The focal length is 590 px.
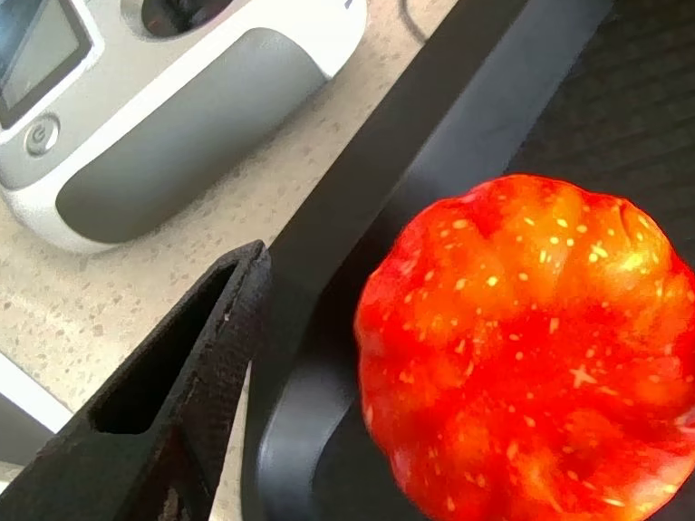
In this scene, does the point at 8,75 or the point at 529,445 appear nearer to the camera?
the point at 529,445

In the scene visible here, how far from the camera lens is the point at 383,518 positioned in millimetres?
173

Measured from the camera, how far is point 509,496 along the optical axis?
0.342ft

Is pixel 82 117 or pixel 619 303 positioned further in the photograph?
pixel 82 117

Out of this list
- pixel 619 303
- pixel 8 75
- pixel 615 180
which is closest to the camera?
pixel 619 303

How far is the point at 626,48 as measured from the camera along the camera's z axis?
0.201 meters

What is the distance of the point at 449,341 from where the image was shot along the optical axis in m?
0.113

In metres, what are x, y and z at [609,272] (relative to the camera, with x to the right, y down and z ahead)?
(0.048, 0.002, 0.103)

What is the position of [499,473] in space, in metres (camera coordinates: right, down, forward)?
(0.028, 0.039, 0.105)

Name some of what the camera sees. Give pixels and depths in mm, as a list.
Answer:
- screen (33,43): 257 mm

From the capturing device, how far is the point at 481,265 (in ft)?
0.367

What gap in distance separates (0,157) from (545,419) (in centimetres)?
22.0

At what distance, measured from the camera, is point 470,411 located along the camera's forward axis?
4.31 inches

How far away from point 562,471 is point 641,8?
0.181 m

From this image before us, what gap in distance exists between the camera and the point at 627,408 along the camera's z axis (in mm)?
102

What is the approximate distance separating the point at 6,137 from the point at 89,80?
0.038 meters

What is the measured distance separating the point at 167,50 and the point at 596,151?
0.511ft

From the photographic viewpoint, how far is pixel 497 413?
0.108m
